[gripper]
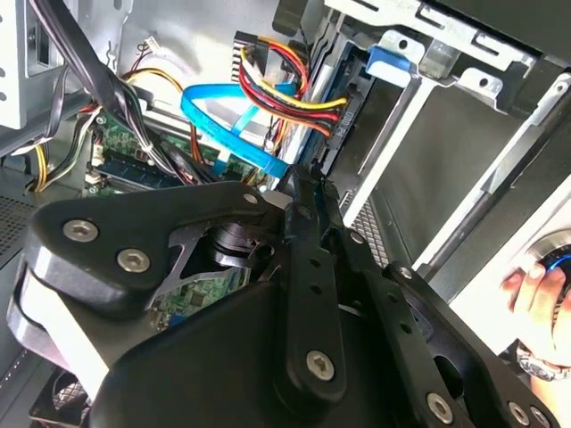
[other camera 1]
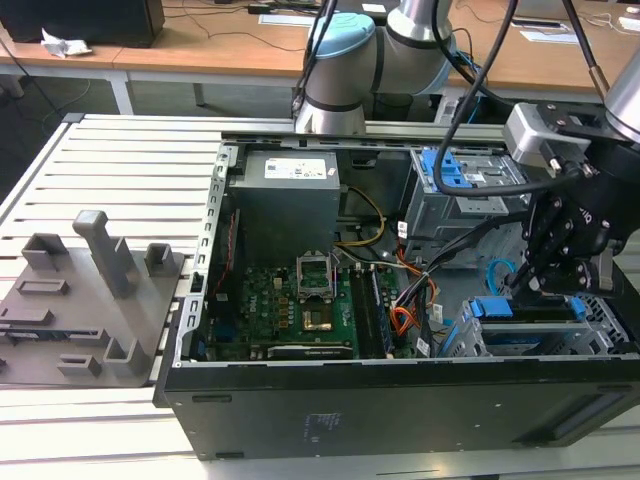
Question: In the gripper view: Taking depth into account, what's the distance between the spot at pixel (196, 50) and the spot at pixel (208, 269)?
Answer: 0.232 m

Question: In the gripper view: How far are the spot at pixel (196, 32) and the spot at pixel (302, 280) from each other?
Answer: 0.257 m

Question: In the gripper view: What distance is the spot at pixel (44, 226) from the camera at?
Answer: 0.067 m

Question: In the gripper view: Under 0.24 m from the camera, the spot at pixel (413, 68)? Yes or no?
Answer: yes

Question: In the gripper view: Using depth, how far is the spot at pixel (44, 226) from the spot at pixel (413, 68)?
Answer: 0.132 m

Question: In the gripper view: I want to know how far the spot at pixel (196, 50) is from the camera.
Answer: 0.280 m

